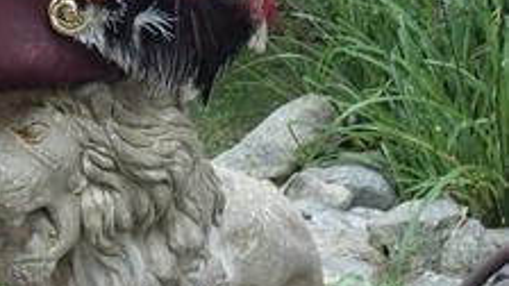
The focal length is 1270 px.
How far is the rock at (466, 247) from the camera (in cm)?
222.0
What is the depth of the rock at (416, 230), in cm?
222.0
